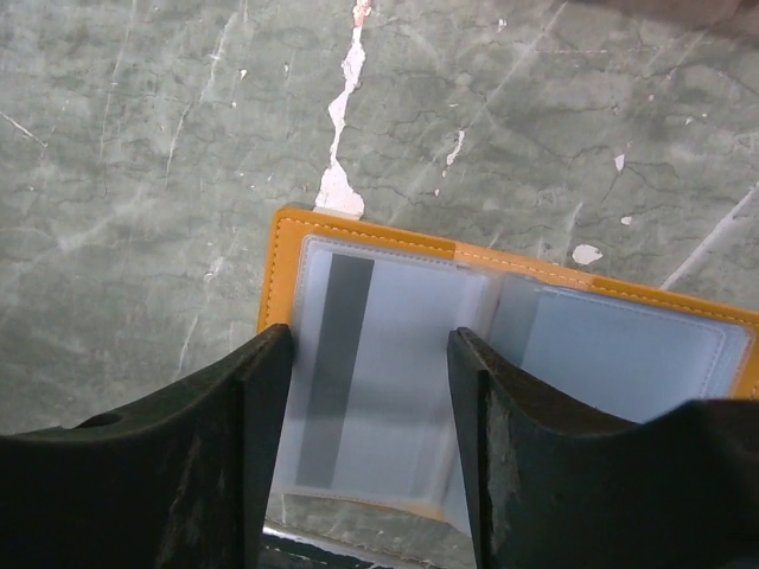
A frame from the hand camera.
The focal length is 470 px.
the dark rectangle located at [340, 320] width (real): 0.013 m
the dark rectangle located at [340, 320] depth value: 0.153 m
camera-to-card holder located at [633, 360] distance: 0.147 m
